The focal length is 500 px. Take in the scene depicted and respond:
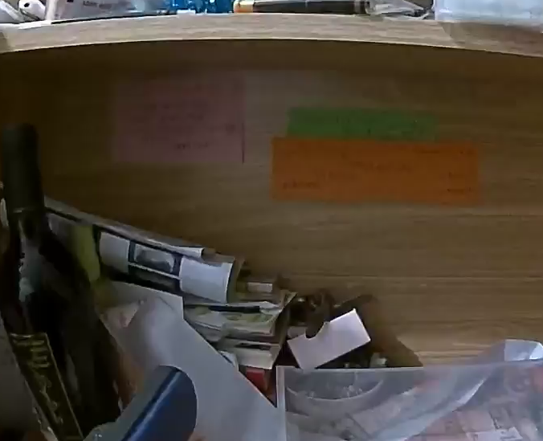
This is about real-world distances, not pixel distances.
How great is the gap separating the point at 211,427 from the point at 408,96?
0.352m

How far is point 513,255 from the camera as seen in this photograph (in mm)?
477

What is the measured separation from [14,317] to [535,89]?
500 millimetres

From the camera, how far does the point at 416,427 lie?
1.360ft

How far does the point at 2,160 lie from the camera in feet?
0.970

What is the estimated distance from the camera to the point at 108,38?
27.2 cm

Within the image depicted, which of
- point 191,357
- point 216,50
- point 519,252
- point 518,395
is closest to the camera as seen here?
point 216,50

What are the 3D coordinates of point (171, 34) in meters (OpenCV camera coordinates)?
(-0.062, -0.104, 0.266)

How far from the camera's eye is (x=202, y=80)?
484mm

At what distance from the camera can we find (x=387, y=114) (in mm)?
466

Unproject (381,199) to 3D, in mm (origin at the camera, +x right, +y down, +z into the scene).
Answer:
(110, -21, 486)

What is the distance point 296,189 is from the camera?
0.495 meters

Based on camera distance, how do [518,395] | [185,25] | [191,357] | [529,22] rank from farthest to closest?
[518,395]
[191,357]
[185,25]
[529,22]

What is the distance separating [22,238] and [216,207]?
236 millimetres

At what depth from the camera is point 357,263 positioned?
503 millimetres

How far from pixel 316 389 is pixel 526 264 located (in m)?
0.264

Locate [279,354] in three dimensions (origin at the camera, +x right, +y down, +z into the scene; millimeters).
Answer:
(4, 125, 454)

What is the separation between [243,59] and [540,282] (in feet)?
1.265

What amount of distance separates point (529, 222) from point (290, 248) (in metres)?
0.254

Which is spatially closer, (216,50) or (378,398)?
(216,50)

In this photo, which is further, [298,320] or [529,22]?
[298,320]

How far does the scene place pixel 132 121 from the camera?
50.3 centimetres

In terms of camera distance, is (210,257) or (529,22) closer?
(529,22)
